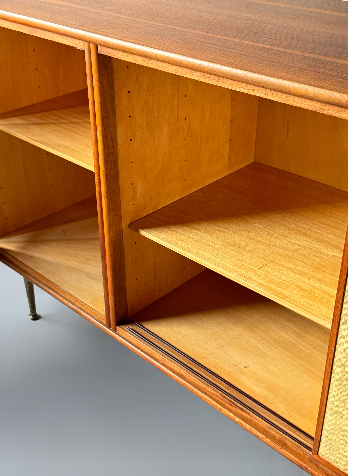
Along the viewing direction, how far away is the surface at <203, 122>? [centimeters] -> 216.0 cm
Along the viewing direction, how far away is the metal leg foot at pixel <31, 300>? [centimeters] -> 280.2 cm
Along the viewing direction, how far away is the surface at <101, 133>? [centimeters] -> 196.3 cm
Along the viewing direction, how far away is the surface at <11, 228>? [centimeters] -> 269.5 cm
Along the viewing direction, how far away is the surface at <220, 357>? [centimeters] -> 216.5 cm
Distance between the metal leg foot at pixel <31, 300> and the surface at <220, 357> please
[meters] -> 0.888 m
